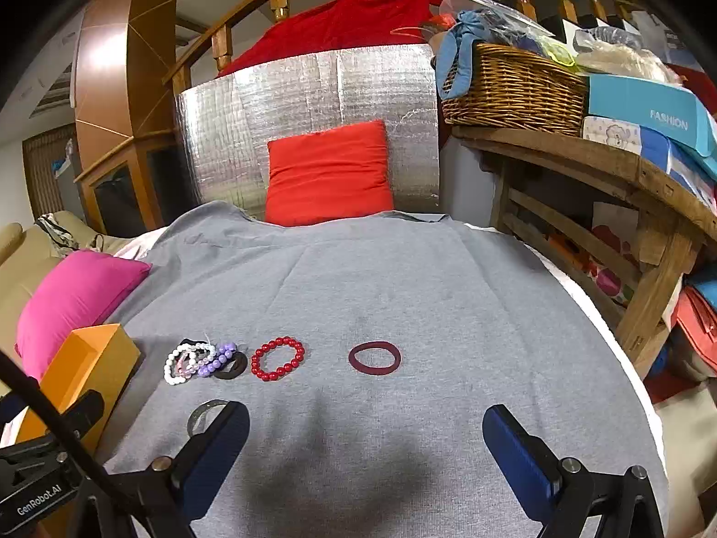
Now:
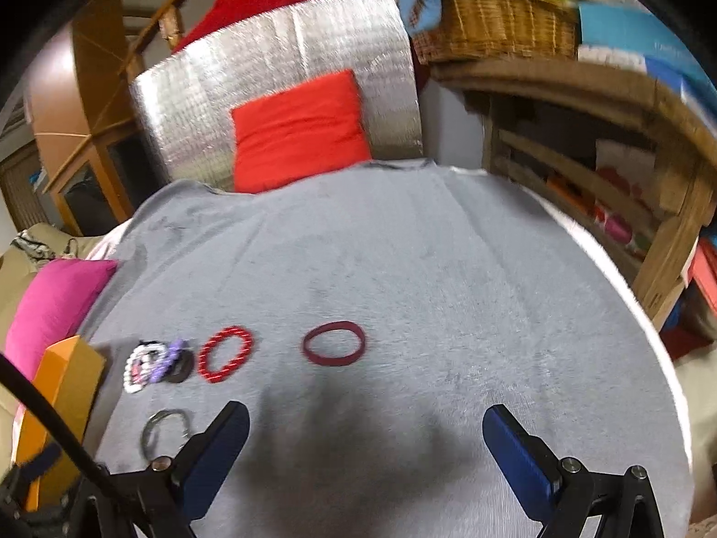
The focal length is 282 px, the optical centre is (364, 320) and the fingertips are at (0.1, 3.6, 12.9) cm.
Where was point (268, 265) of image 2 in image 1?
[311, 291]
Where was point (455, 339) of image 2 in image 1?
[468, 360]
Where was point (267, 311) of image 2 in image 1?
[314, 328]
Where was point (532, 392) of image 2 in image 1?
[527, 400]
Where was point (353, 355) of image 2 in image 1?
[390, 367]
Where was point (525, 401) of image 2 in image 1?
[522, 405]
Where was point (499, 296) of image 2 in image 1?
[502, 332]
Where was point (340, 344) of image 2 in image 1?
[379, 358]
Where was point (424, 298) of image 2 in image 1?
[445, 330]
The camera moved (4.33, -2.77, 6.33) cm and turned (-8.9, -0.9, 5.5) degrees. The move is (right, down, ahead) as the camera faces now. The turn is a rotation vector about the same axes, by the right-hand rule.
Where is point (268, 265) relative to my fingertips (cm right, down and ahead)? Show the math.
Match in image 1: (311, 291)
Lens distortion: too large to triangulate
Estimated depth ≈ 34.3 cm
Right of the camera ≈ -12.3 cm
Down from the camera ≈ -7.1 cm
From the fingertips = (right, down, depth) − fingertips = (-12.3, -7.1, 34.3) − (0.1, 3.6, 12.9) = (-12.4, -10.7, 21.4) cm
Would closing now pinch that exact spot? no
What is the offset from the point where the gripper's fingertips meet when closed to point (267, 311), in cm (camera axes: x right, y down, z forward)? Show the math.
Match in image 1: (314, 328)
Lens distortion: too large to triangulate
Estimated depth ≈ 28.0 cm
Right of the camera ≈ -10.0 cm
Down from the camera ≈ -0.9 cm
From the fingertips = (right, down, depth) − fingertips = (-10.0, -0.9, 28.0) − (0.1, 3.6, 12.9) = (-10.1, -4.5, 15.1) cm
Would closing now pinch that exact spot? no
